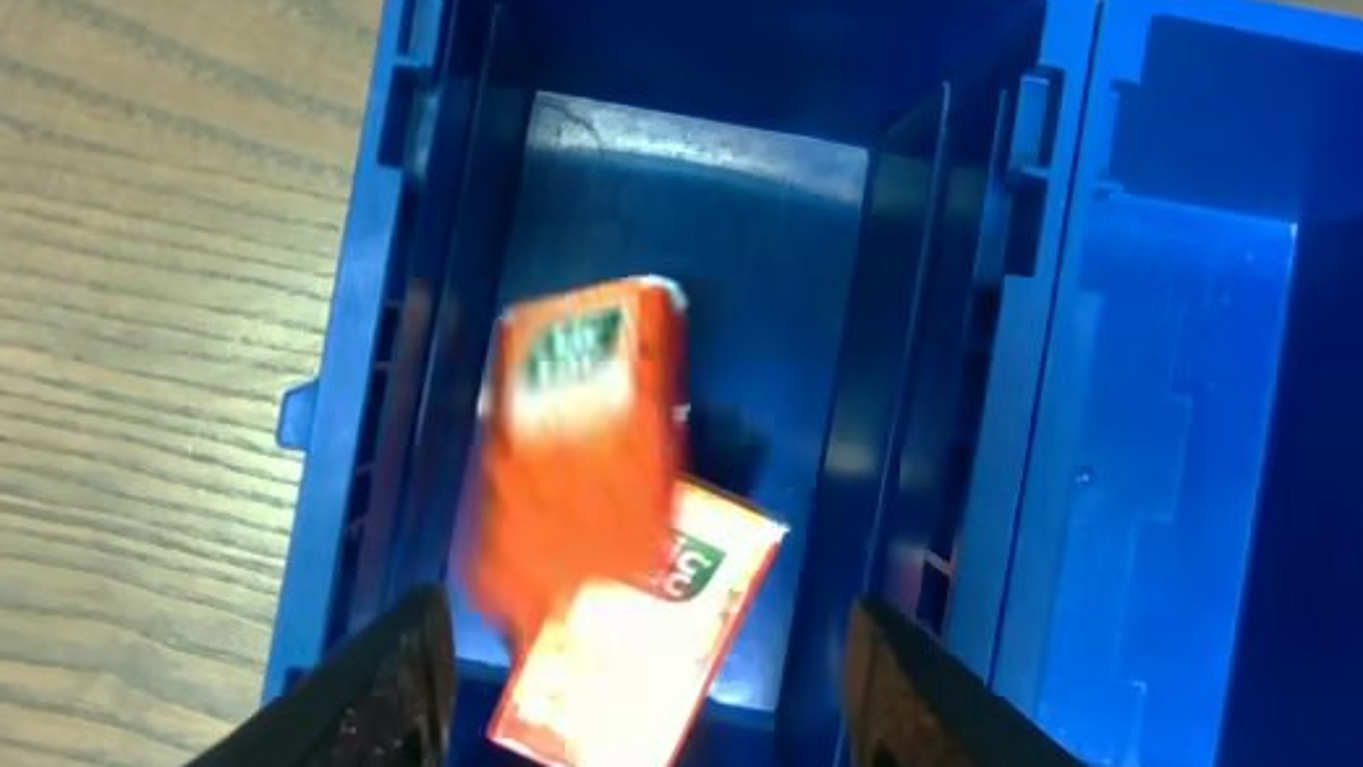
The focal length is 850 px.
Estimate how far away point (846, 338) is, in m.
0.191
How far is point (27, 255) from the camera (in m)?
0.203
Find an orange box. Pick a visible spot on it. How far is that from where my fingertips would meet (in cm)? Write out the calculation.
Where the fingertips would meet: at (633, 646), depth ~ 9.6 cm
Orange box: at (610, 679), depth ~ 16.4 cm
Ahead = object depth - fingertip depth = 16.4 - 9.6 = 6.8 cm
Right of the fingertips ~ -0.4 cm
Down from the fingertips ~ 3.2 cm
Distance = sqrt(ahead**2 + right**2 + down**2) = sqrt(6.8**2 + (-0.4)**2 + 3.2**2) = 7.5 cm
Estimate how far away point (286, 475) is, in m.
0.201
